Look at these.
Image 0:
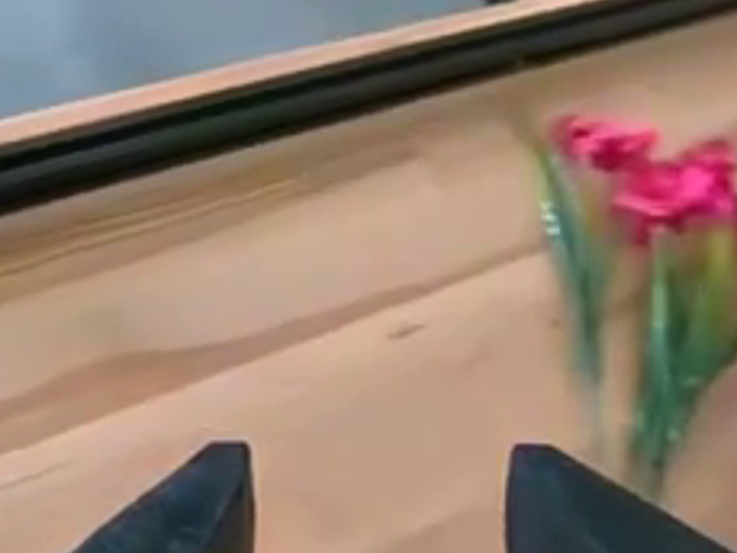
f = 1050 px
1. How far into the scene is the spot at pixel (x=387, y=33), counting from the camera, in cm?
Roughly 52.6 centimetres from the viewpoint.
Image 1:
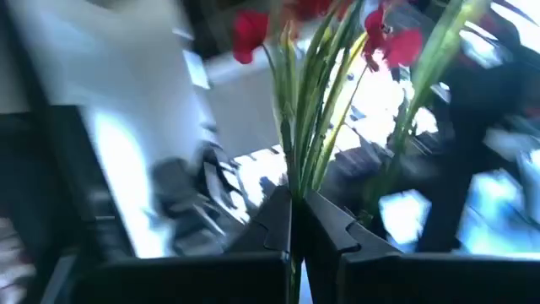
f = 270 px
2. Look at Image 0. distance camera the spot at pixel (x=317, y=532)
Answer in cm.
Around 38.4 centimetres.
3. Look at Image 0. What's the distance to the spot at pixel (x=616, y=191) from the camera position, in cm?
I'd say 52.2 centimetres.
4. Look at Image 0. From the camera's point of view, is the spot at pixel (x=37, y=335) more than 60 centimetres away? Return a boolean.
false
